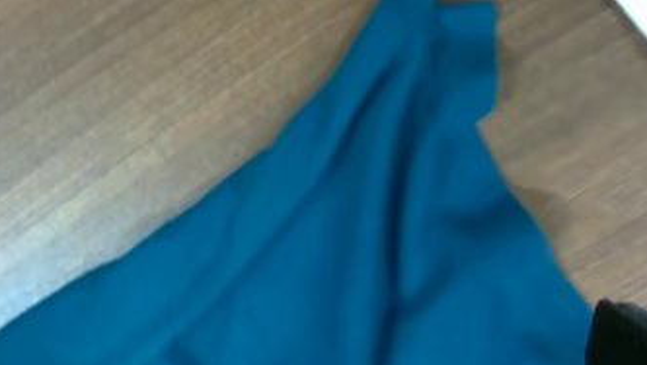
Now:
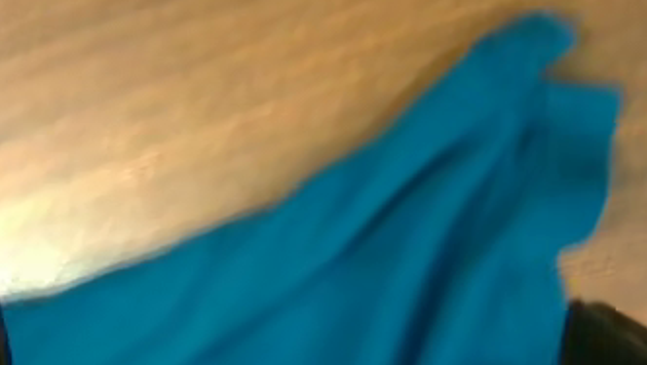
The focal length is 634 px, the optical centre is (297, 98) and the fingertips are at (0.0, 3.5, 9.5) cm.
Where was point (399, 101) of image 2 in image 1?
[342, 47]
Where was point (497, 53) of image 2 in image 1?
out of view
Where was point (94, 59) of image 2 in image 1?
[103, 75]
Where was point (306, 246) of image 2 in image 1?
[302, 168]
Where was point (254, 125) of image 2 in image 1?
[241, 93]
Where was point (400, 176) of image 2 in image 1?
[355, 99]
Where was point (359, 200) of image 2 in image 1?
[331, 123]
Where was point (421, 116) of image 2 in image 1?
[359, 52]
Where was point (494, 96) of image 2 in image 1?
[405, 25]
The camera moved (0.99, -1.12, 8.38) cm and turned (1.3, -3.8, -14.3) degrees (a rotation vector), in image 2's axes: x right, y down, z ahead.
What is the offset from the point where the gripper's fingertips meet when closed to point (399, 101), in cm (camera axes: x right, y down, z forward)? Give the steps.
Match in image 1: (342, 47)
Lens distortion: small
Without the rotation = (342, 47) rotated by (-1.3, 3.8, 14.3) degrees = (394, 79)
Disparity in y = 79 - 101 = -22 px
Pixels from centre = 79 - 98 = -19 px
Depth = (focal length * move down - pixels from centre * move ahead) / disparity = (634 * (-1.12) - (-19) * 8.38) / (-22) = (-710.08 - (-159.22)) / (-22) = -550.86 / (-22) = 25.0 cm
Right of the camera = (x - centre x) * depth / focal length = (399 - 297) * 25.0 / 634 = 4.0 cm
Down from the camera = (y - centre y) * depth / focal length = (101 - 98) * 25.0 / 634 = 0.1 cm
From the fingertips = (right, down, depth) - fingertips = (4.0, 0.1, 25.0) - (0.0, 3.5, 9.5) = (4.0, -3.4, 15.5) cm
Between the fingers? no
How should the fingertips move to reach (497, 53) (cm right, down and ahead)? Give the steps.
Match in image 1: out of view, so can't triangulate
Depth by eye: about 23.5 cm
Right of the camera = (x - centre x) * depth / focal length = (497 - 297) * 23.5 / 634 = 7.4 cm
Down from the camera = (y - centre y) * depth / focal length = (53 - 98) * 23.5 / 634 = -1.7 cm
From the fingertips = (right, down, depth) - fingertips = (7.4, -1.7, 23.5) - (0.0, 3.5, 9.5) = (7.4, -5.2, 14.0) cm
Between the fingers? no
